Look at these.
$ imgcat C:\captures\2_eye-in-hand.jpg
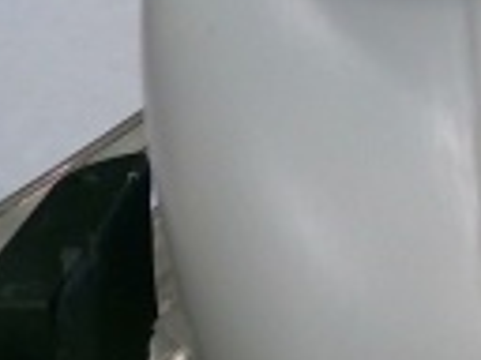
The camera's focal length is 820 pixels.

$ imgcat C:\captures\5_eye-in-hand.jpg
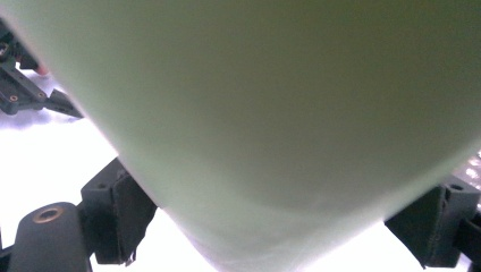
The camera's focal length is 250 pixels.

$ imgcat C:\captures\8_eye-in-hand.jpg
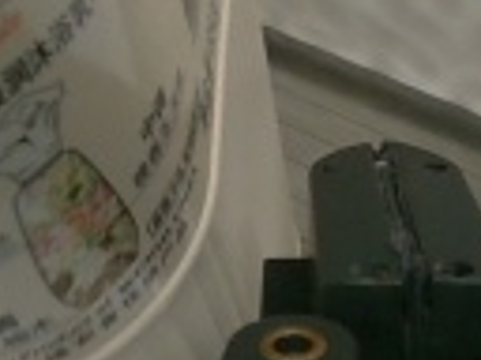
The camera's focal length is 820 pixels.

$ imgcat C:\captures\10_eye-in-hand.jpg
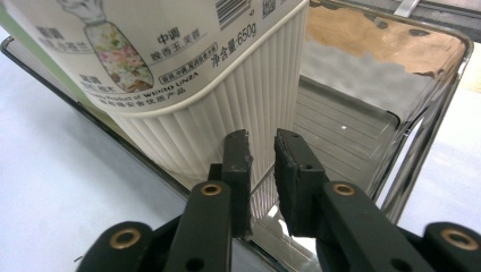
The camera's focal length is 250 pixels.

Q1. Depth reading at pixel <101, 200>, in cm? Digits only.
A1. 18.7

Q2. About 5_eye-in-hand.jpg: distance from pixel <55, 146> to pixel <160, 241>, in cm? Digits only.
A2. 16.7

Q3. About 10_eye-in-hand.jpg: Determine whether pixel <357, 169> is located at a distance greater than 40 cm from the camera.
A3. No

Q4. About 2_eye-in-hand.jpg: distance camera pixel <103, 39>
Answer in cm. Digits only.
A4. 36.5

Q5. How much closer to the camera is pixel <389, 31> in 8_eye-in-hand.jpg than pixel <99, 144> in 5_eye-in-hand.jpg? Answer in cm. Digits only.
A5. 3.7

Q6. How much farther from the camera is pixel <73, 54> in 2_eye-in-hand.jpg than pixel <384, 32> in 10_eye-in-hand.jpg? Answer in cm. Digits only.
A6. 20.5

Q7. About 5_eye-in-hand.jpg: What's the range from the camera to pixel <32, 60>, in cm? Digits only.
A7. 29.7

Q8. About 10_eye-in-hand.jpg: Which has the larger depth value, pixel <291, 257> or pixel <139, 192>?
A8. pixel <139, 192>

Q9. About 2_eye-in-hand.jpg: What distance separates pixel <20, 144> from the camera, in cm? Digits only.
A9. 32.8

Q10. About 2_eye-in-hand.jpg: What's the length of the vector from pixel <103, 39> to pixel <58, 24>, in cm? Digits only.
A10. 2.4

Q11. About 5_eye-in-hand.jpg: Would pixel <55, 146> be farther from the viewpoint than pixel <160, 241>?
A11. Yes

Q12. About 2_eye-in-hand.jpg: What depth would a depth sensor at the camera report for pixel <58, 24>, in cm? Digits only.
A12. 37.2

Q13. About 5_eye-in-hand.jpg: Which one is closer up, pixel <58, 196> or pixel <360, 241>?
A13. pixel <360, 241>

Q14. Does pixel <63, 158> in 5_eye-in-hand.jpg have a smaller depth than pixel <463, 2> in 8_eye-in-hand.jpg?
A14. No

